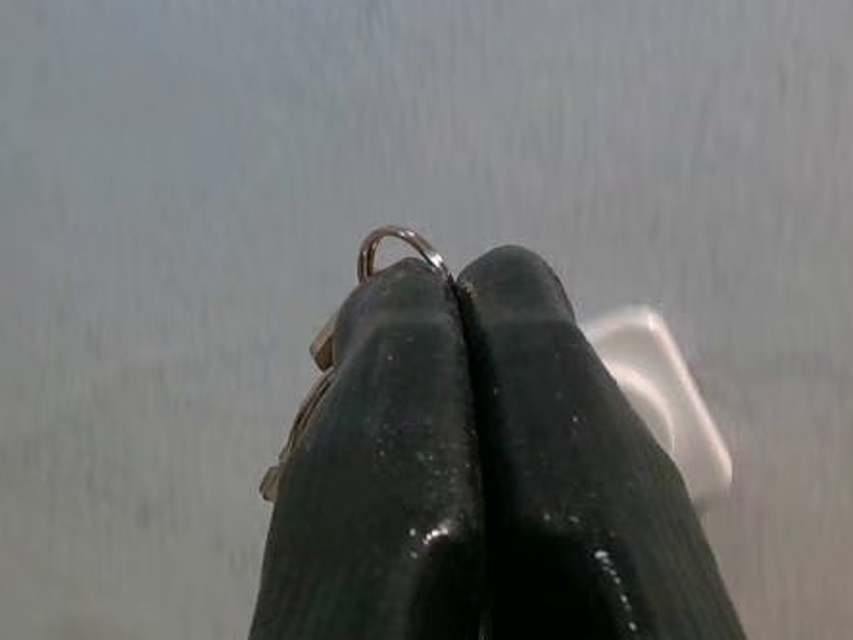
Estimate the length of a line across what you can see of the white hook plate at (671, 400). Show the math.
True size ~ 4.1 cm
Edge pixels: (615, 313), (728, 490)
Size in pixels = sqrt((728 - 615)**2 + (490 - 313)**2) = 210 px
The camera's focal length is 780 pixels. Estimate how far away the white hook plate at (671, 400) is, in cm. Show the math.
Distance = focal length * true size / size in pixels = 780 * 4.1 / 210 = 15.2 cm
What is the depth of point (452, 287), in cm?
9.5
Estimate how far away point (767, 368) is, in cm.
15.1
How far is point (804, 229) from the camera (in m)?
0.15
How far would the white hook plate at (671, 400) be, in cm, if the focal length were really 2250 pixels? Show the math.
Distance = focal length * true size / size in pixels = 2250 * 4.1 / 210 = 43.9 cm
